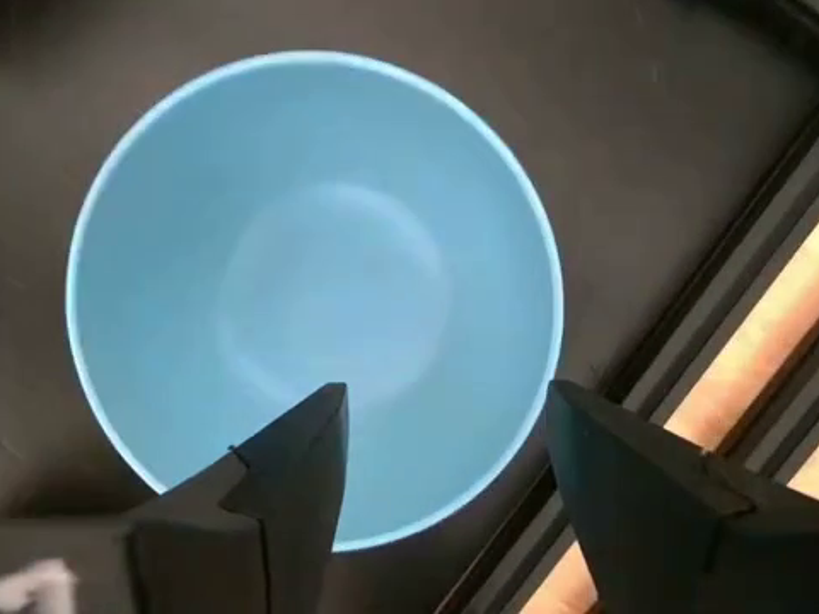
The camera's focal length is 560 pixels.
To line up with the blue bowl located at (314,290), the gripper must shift left.
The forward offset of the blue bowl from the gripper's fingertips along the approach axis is 12.7 cm.
